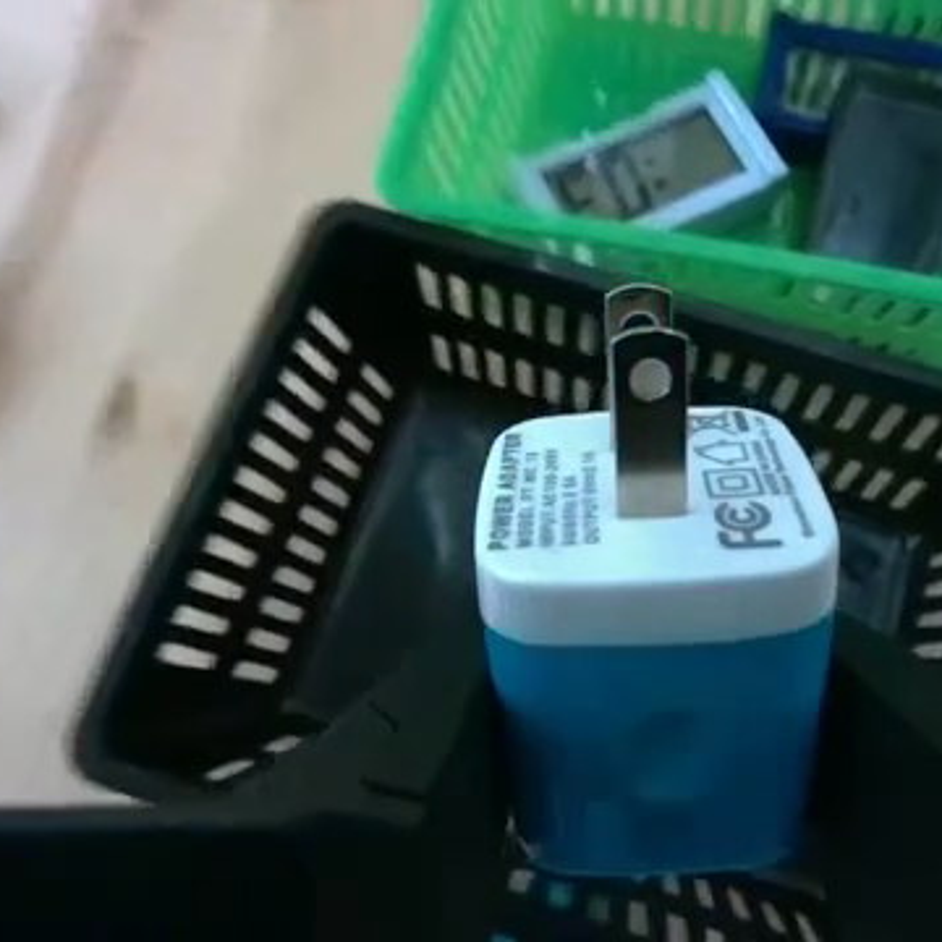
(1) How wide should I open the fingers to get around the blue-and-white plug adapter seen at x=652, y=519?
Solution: 2.9cm
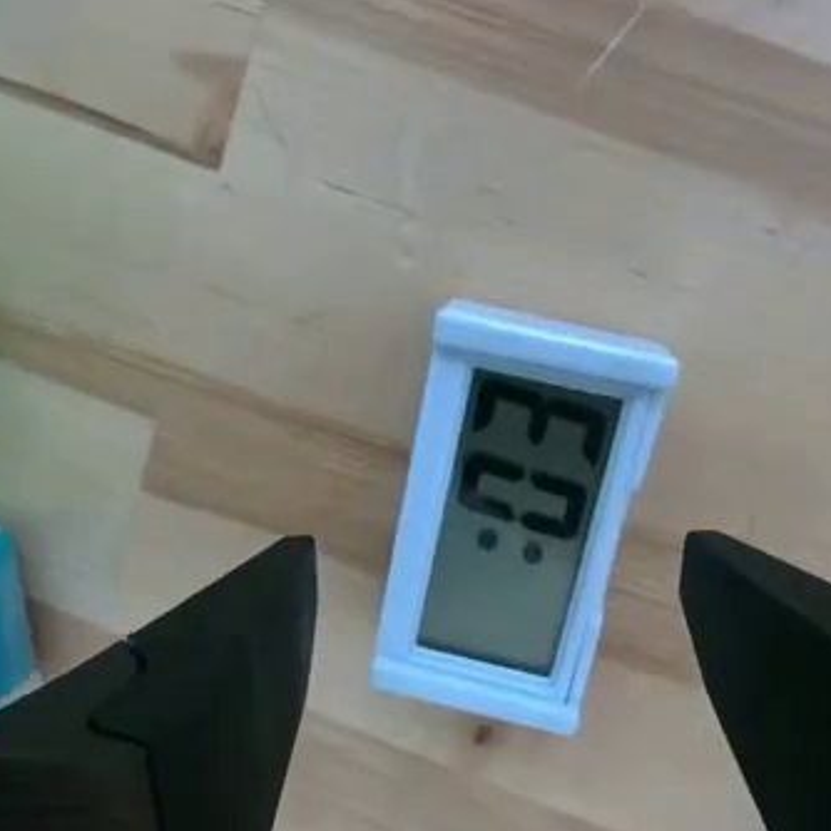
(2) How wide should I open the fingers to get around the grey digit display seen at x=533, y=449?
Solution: 2.1cm
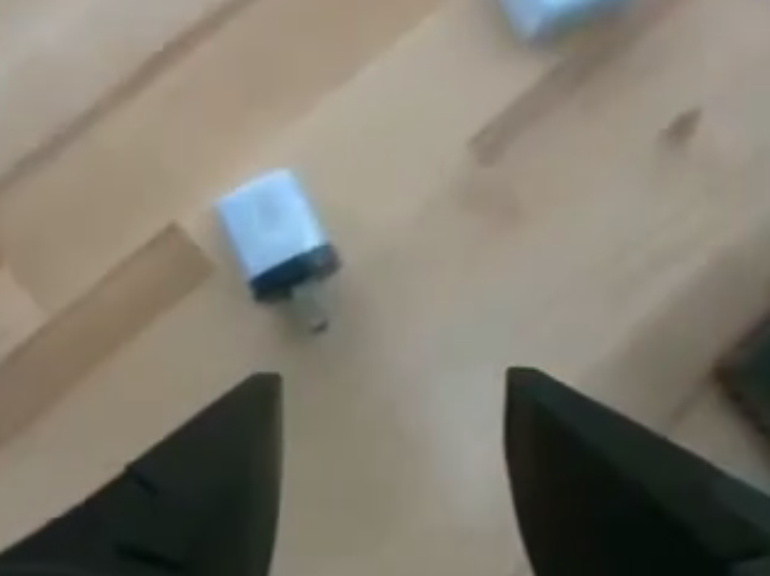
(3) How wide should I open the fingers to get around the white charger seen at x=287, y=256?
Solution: 2.7cm
